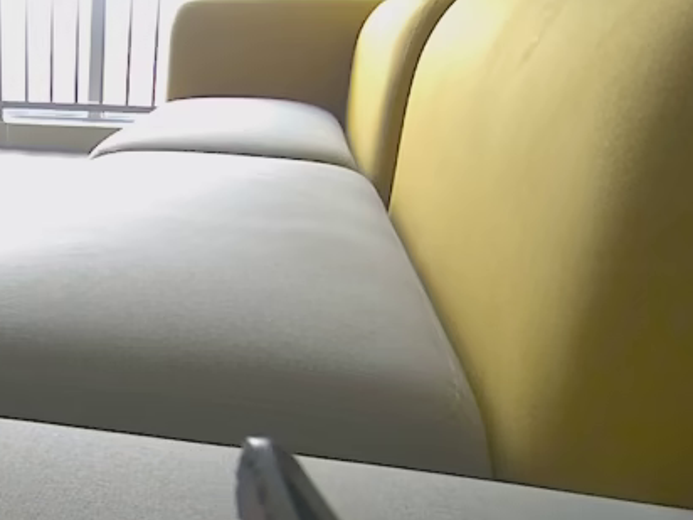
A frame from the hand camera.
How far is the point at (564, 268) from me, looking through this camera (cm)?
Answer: 65.7
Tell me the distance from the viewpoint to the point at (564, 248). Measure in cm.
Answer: 66.3
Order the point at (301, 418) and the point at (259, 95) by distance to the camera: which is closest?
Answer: point at (301, 418)
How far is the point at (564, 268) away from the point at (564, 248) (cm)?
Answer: 1.5
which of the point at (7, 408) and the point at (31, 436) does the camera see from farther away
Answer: point at (7, 408)
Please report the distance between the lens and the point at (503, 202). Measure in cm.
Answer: 84.2
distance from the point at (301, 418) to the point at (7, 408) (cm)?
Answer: 23.2
